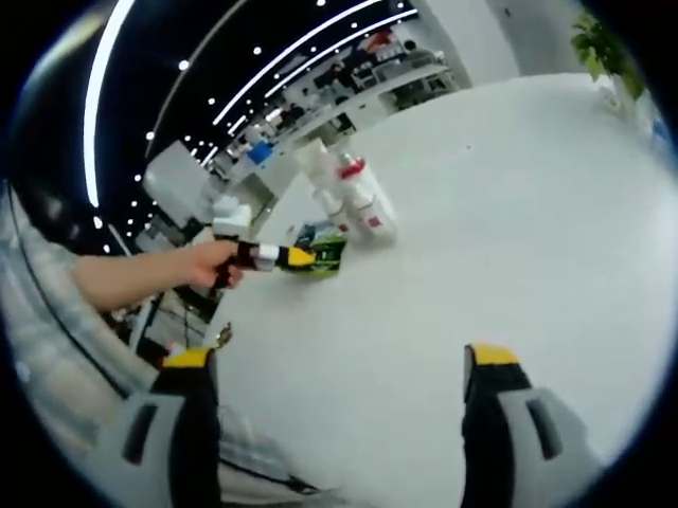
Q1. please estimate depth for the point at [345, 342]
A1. 267 millimetres

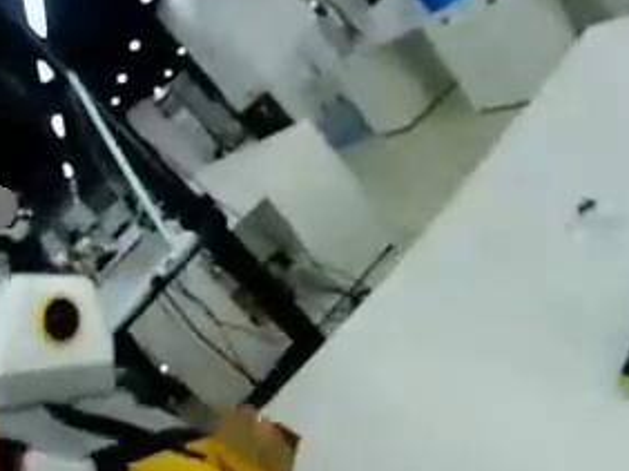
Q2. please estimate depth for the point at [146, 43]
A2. 4931 millimetres

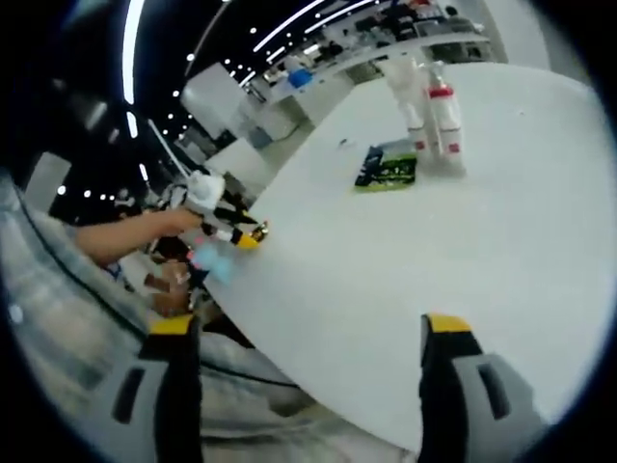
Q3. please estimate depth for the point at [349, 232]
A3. 307 millimetres

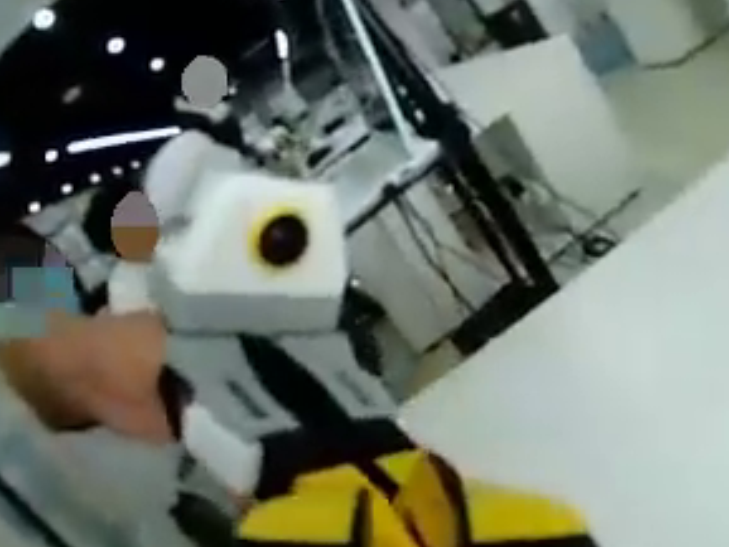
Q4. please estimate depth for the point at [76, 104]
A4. 4235 millimetres

